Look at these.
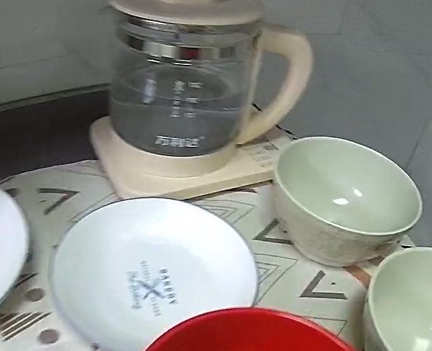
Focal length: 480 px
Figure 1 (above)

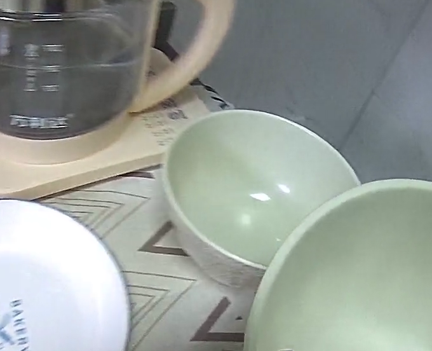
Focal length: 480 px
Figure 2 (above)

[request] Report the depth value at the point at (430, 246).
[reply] The distance between the lens and the point at (430, 246) is 184 mm.
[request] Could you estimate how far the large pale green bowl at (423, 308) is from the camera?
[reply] In camera coordinates, the large pale green bowl at (423, 308) has a depth of 194 mm.
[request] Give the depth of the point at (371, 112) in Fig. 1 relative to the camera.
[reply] Relative to the camera, the point at (371, 112) in Fig. 1 sits at a depth of 918 mm.
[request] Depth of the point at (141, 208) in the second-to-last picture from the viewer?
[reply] From the lens, the point at (141, 208) in the second-to-last picture is about 438 mm away.
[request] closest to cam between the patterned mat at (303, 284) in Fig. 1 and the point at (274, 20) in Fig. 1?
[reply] Of the patterned mat at (303, 284) in Fig. 1 and the point at (274, 20) in Fig. 1, the camera is closer to the patterned mat at (303, 284) in Fig. 1.
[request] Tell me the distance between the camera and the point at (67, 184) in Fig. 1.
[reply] Relative to the camera, the point at (67, 184) in Fig. 1 sits at a depth of 488 mm.
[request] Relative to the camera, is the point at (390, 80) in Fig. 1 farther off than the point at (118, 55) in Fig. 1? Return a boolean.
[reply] True
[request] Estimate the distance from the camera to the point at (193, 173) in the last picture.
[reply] Seen from the camera, the point at (193, 173) in the last picture lies at a depth of 365 mm.
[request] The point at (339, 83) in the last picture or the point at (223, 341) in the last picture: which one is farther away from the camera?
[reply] Of the point at (339, 83) in the last picture and the point at (223, 341) in the last picture, the more distant from the viewpoint is the point at (339, 83) in the last picture.
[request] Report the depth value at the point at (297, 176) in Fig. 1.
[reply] Seen from the camera, the point at (297, 176) in Fig. 1 lies at a depth of 486 mm.
